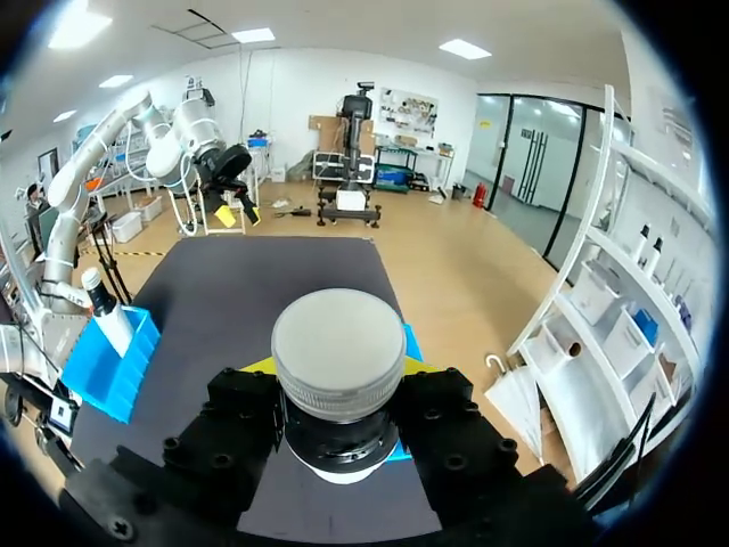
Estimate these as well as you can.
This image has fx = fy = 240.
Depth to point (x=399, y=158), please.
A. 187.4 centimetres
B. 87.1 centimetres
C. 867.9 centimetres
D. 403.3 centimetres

D.

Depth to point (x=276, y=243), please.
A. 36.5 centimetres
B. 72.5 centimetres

B.

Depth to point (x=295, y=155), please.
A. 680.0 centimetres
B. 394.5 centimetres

B.

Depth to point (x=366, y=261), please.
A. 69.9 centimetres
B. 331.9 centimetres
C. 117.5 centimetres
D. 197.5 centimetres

A.

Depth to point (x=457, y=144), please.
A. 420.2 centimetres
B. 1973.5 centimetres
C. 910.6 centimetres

A.

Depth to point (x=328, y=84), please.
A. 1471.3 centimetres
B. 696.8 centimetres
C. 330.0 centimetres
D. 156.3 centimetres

C.

